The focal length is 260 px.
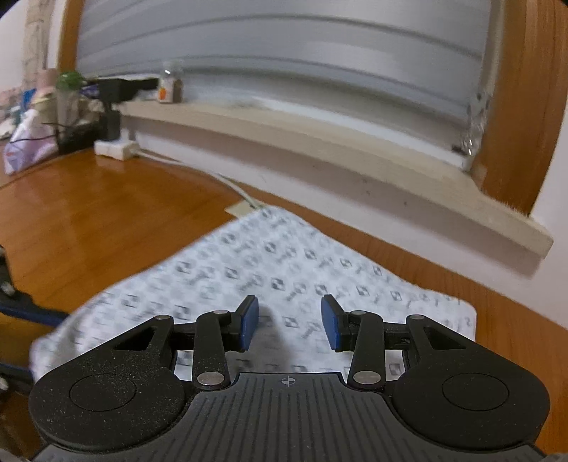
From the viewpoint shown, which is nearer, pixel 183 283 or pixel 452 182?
pixel 183 283

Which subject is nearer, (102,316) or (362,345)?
(362,345)

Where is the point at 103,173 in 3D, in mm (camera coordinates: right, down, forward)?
(-339, -128, 382)

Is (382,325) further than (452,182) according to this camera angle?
No

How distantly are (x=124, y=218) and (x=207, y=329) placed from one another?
0.279 metres

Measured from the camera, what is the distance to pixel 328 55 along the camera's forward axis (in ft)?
1.042

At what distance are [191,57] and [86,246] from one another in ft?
1.363

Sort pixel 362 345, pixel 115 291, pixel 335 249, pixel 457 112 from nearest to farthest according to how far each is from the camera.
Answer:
pixel 362 345, pixel 115 291, pixel 335 249, pixel 457 112

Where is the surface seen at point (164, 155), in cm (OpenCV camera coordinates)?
(-25.0, -17.5, 46.5)

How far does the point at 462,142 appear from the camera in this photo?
1.011 ft

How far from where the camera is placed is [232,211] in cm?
33.5

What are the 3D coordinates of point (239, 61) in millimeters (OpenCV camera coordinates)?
(-89, -318, 377)

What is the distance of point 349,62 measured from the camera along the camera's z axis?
311 mm

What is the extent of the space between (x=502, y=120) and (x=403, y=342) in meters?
0.283

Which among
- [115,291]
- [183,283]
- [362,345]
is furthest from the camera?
[183,283]

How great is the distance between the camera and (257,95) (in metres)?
0.416

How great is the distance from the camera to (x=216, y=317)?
8.8cm

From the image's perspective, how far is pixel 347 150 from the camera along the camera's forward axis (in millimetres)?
271

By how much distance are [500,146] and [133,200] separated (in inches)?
18.38

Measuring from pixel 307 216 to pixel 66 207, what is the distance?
0.355 meters

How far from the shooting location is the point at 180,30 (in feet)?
1.264

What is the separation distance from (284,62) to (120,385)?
1.445 ft

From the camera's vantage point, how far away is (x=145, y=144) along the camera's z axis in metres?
0.475
